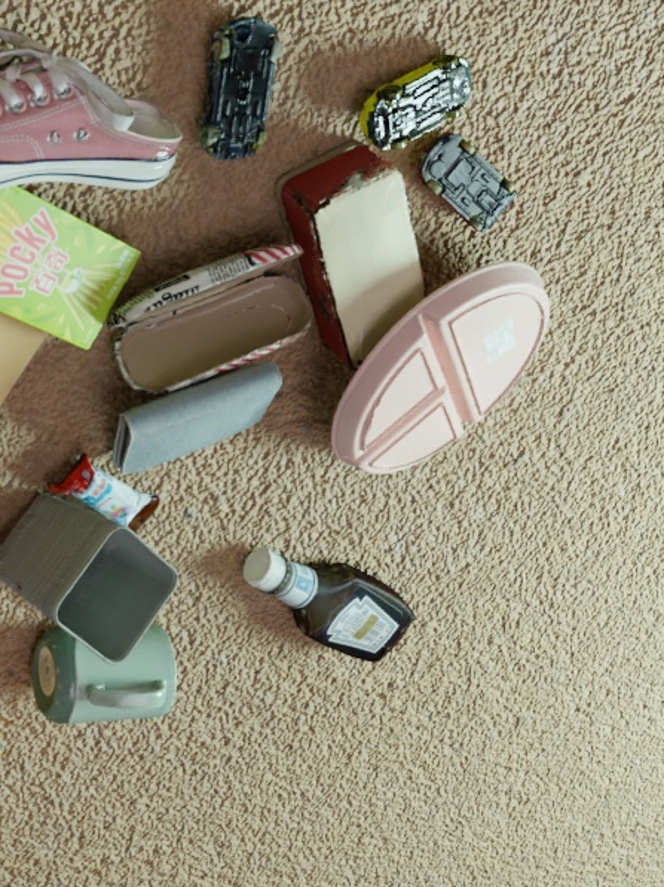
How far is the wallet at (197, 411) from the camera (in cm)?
108.9
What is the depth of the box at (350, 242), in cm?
107.8
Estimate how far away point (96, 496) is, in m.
1.106
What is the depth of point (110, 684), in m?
1.125
